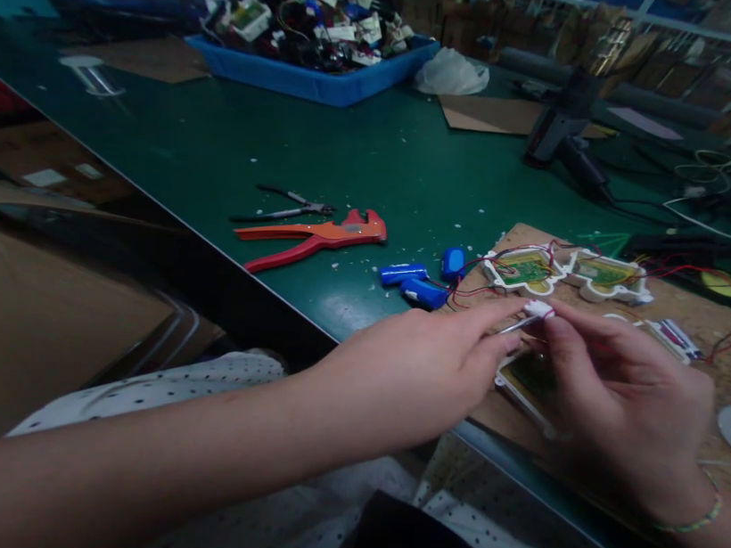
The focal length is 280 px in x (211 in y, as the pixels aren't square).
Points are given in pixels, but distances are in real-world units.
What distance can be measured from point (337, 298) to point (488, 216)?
0.277 meters

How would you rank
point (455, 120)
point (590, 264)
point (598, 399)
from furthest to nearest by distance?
point (455, 120), point (590, 264), point (598, 399)

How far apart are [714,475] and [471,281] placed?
11.21 inches

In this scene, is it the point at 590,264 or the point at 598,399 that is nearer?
the point at 598,399

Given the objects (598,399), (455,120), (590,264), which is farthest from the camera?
(455,120)

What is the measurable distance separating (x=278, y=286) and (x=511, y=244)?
0.291 m

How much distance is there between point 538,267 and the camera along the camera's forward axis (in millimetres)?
292

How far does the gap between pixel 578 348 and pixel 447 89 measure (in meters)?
0.891

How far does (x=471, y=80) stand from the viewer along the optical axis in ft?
2.264

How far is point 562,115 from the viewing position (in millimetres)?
392

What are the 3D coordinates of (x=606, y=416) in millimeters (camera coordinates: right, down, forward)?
(130, 104, 126)

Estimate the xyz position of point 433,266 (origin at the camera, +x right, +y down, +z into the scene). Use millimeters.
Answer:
(85, -11, 336)

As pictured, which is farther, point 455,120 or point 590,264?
point 455,120

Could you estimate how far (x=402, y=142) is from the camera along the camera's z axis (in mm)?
549

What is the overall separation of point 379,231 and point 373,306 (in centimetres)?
12.8

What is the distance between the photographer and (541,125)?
1.406ft

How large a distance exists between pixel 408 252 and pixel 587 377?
255mm

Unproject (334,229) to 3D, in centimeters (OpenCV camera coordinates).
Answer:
(-3.5, -7.1, 35.8)

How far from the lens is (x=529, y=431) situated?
0.197 m

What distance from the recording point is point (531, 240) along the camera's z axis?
1.101 ft

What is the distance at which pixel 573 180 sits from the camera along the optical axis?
1.407 feet

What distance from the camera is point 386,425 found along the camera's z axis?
11.1 centimetres
